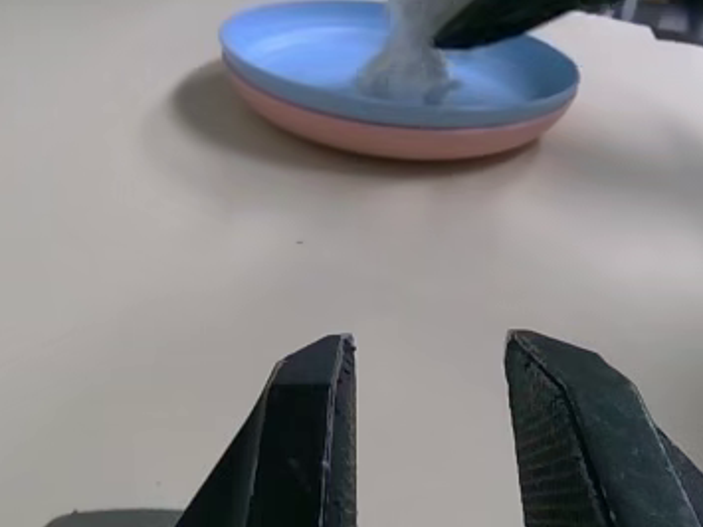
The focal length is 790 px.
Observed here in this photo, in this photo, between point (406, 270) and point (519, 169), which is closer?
point (406, 270)

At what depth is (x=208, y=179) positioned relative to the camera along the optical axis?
34.3 cm

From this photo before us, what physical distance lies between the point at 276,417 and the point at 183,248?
0.228 meters

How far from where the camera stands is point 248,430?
76 mm

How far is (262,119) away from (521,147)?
13.1 centimetres

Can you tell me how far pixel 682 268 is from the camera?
317mm

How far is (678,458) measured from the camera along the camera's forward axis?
0.069 metres

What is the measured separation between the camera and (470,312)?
0.277m

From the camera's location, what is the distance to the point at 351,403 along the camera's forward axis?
8.6 cm

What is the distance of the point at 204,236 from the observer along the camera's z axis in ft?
1.001

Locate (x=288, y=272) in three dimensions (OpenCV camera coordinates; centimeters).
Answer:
(-2.3, 0.3, 28.9)

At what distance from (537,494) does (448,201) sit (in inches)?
10.46

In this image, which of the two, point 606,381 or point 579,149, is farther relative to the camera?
point 579,149

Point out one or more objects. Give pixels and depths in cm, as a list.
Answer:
- salmon pink plate (399, 133): 35.2 cm

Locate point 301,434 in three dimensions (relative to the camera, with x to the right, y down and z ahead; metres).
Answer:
(-0.005, 0.016, 0.073)

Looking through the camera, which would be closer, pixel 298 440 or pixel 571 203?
pixel 298 440

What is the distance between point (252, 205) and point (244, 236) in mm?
24

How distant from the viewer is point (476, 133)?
360mm
